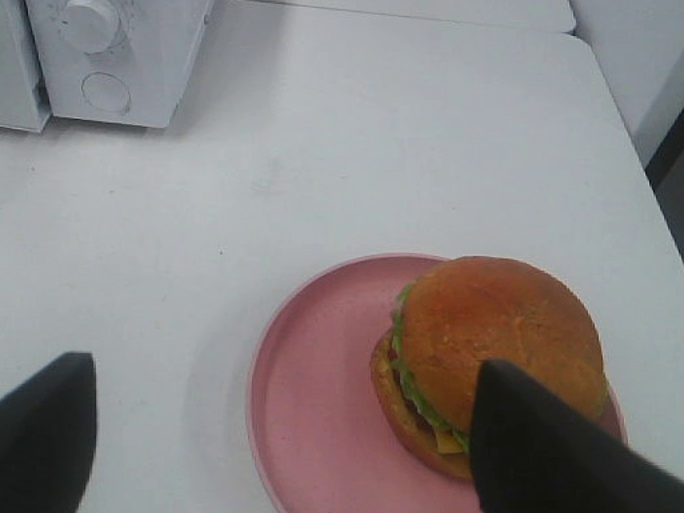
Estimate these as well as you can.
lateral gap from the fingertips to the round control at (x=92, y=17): left: 4.9 inches
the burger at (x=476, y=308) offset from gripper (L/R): right: 3.7 inches
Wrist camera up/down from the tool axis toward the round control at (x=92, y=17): up
